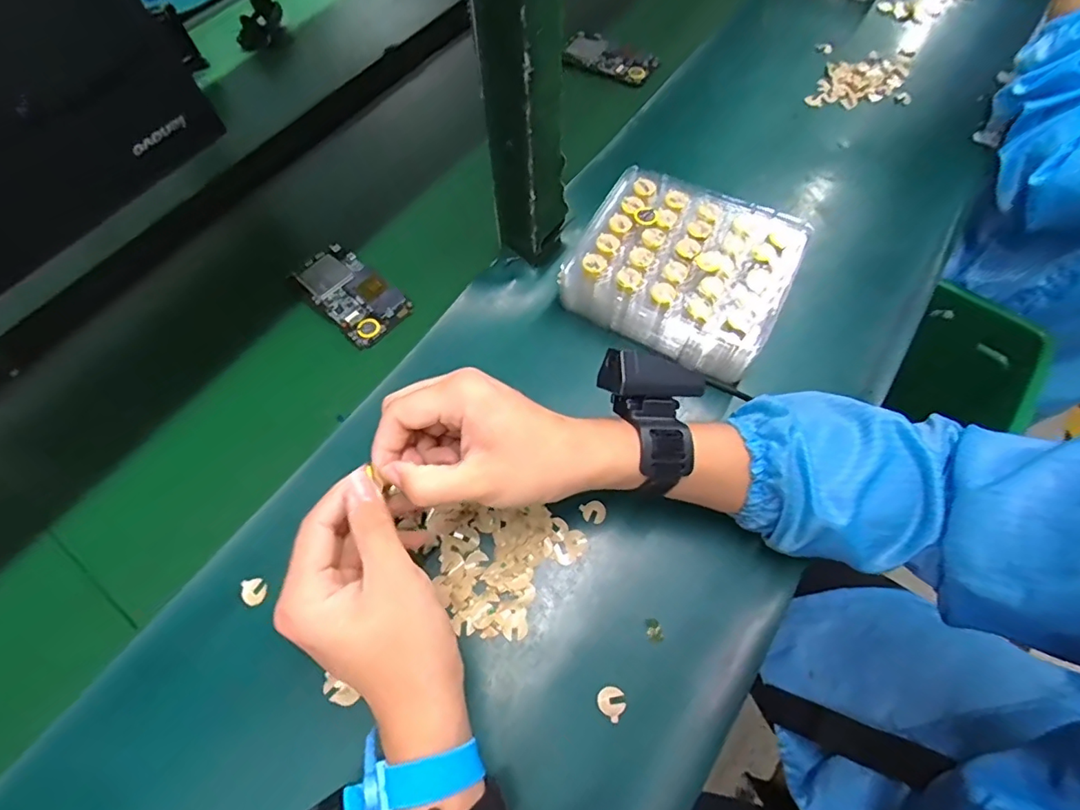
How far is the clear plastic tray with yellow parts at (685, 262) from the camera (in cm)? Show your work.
Edges: (588, 225), (780, 311)
Real span ≈ 19.5 cm
Span in the image = √((780 - 588)² + (311 - 225)²) = 210 px
Focal length ≈ 520 px
Depth = focal length × real span / span in the image = 520 × 19.5 / 210 = 48.3 cm
